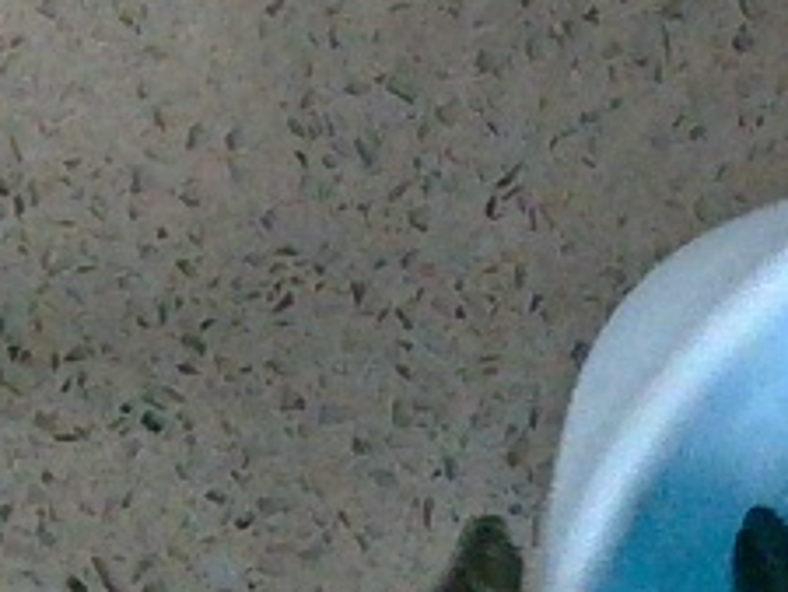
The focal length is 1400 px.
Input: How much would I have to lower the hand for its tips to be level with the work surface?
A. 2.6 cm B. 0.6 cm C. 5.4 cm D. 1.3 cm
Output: C
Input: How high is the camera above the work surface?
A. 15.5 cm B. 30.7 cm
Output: A
